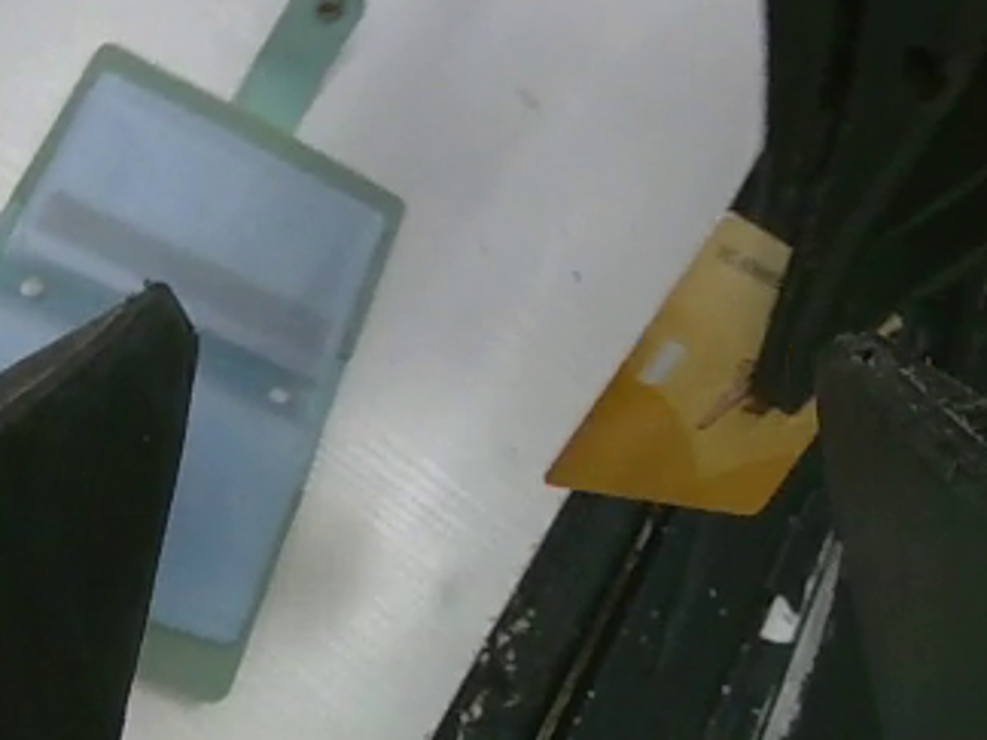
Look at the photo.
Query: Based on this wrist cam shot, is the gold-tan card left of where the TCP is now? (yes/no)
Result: No.
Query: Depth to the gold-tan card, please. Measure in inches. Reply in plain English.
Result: Roughly 8.5 inches from the viewpoint.
